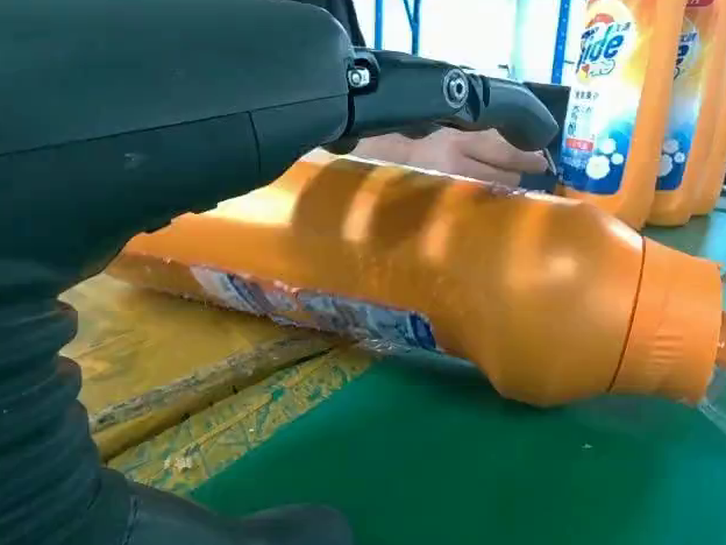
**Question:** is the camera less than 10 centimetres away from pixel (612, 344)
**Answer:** no

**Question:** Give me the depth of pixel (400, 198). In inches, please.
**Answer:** Close to 8.9 inches.

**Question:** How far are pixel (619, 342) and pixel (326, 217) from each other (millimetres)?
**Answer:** Roughly 139 millimetres in a straight line.

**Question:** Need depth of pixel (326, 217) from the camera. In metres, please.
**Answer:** Its depth is about 0.236 metres.

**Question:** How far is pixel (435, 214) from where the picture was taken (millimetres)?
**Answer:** 217 millimetres from the camera.

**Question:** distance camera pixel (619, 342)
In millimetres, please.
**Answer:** 186 millimetres or so.

